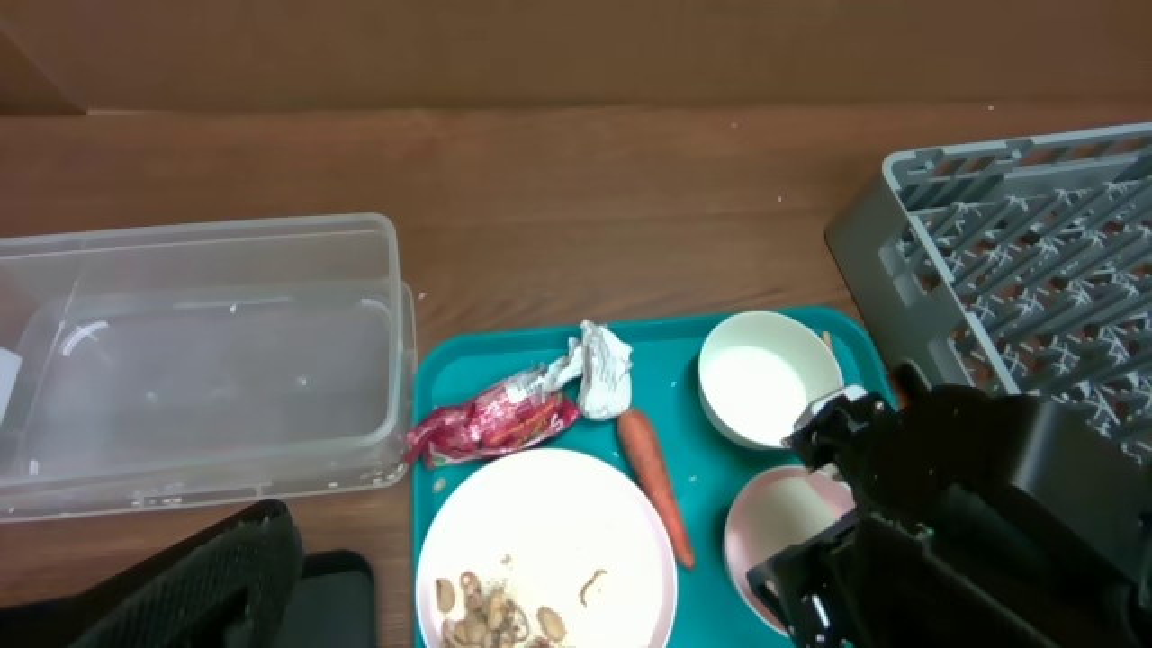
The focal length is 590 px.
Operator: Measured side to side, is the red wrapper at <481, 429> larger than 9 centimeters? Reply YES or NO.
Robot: NO
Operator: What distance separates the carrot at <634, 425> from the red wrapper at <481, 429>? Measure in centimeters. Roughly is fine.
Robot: 12 centimeters
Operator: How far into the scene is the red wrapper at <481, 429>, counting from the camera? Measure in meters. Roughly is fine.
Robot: 0.46 meters
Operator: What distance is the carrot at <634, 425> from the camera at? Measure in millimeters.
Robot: 470 millimeters
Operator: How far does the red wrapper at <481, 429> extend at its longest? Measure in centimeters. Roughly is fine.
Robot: 13 centimeters
